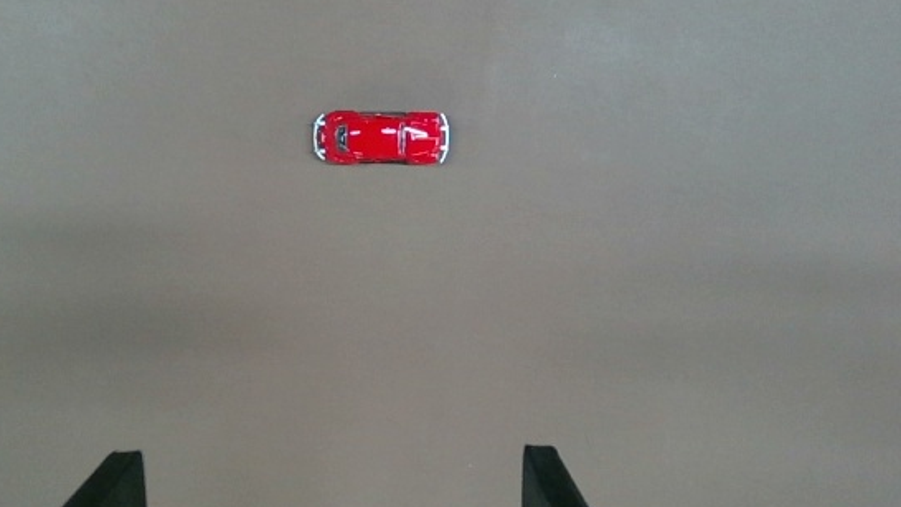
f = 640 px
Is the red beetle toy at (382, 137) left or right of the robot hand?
Right!

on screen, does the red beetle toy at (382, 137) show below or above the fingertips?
Above

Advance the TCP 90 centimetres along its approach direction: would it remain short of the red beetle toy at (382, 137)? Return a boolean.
False

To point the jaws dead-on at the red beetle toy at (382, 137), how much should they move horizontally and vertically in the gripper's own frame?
Right by 1.3 centimetres / up by 9.7 centimetres

